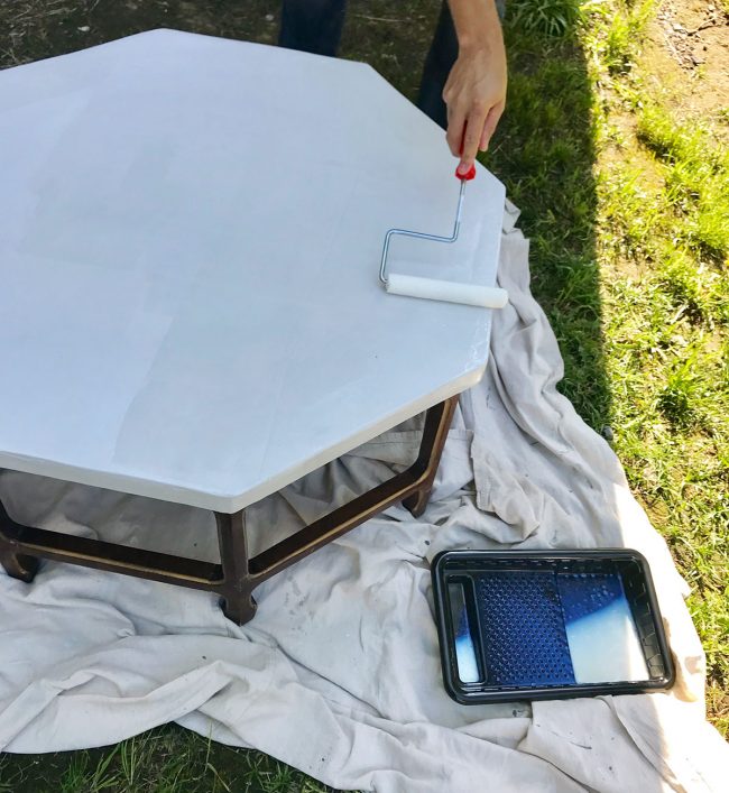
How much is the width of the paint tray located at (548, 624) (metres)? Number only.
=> 0.2
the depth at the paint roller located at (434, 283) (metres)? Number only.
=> 1.3
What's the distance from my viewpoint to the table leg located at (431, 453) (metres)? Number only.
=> 1.4
